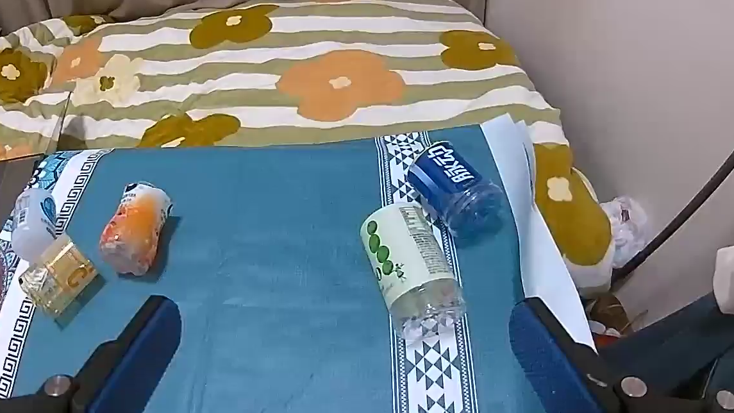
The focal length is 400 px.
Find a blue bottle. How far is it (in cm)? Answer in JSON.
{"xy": [459, 196], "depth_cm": 36.0}
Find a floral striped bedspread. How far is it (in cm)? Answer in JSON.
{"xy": [309, 66], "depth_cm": 94.4}
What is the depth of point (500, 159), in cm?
45.2
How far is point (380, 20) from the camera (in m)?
1.10
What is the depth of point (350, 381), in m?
0.30
